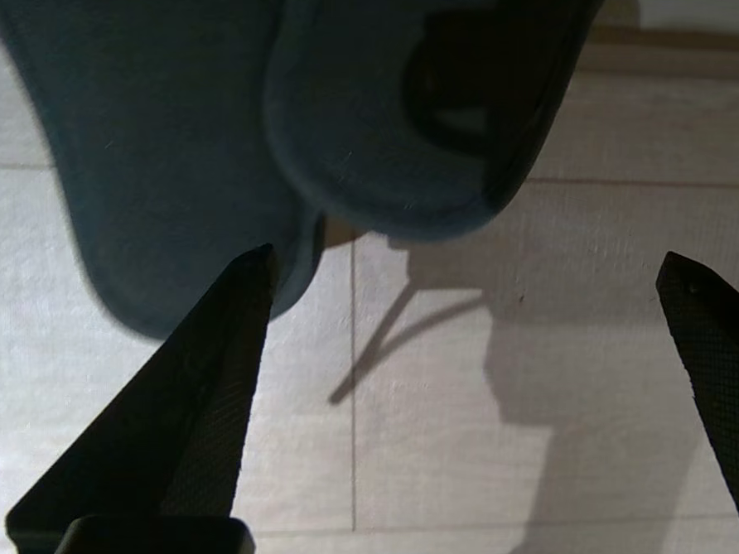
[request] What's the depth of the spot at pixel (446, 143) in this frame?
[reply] About 0.140 m
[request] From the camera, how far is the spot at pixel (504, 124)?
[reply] About 0.139 m
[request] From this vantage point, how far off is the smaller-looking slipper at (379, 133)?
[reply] About 0.141 m
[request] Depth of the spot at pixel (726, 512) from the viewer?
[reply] About 0.278 m
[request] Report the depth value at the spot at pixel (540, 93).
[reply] About 0.138 m
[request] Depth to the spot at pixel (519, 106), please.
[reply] About 0.138 m
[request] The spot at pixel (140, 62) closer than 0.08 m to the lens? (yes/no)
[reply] No
